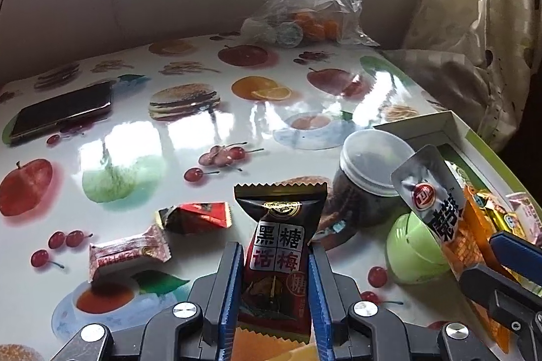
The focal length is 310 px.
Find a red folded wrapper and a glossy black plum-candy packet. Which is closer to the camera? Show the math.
Red folded wrapper: pixel (196, 217), depth ~ 22.4 cm
Glossy black plum-candy packet: pixel (279, 253), depth ~ 11.2 cm
Depths: 11.2 < 22.4
Answer: glossy black plum-candy packet
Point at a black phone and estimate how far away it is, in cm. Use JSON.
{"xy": [62, 111], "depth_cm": 31.6}
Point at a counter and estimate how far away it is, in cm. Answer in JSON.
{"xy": [124, 159], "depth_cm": 28.1}
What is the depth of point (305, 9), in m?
0.429
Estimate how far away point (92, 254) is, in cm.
19.6
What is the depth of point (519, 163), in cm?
65.4
